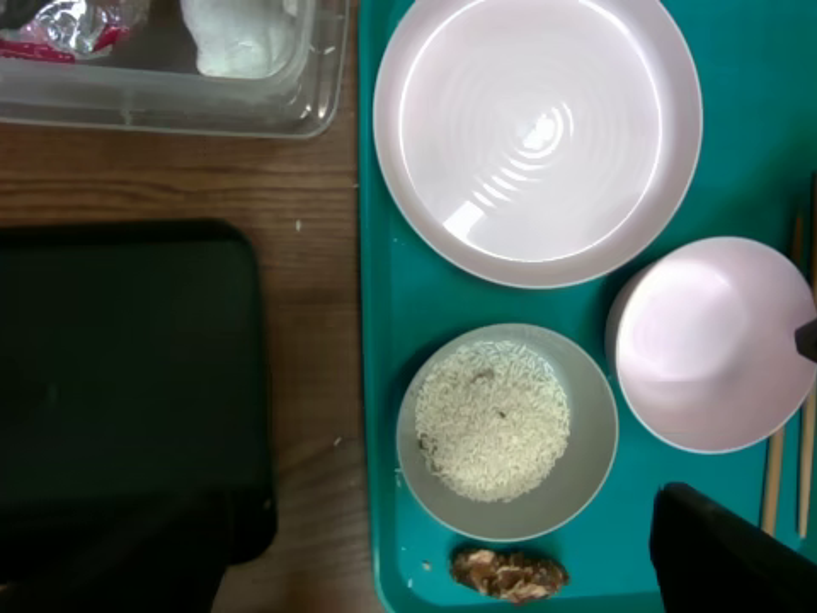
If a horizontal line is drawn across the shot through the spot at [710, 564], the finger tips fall above it.
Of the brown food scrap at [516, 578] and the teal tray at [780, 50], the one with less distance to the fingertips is the brown food scrap.
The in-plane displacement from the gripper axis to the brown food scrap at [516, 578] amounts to 4.4 cm right and 22.0 cm down.
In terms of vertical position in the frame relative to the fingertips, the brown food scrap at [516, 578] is further down.
